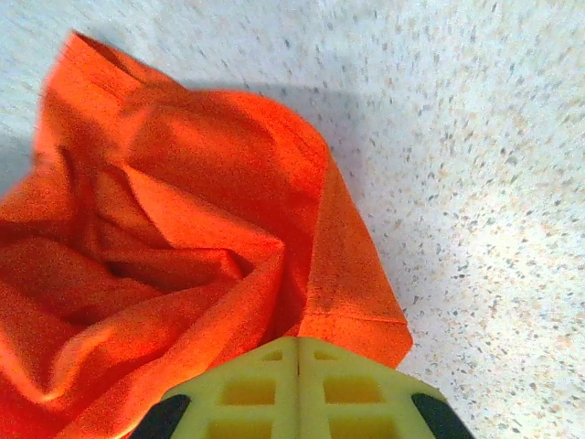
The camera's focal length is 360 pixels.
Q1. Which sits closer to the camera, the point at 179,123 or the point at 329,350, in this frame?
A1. The point at 329,350

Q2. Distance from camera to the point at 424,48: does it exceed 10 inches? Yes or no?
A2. No

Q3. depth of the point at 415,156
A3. 8.0 inches

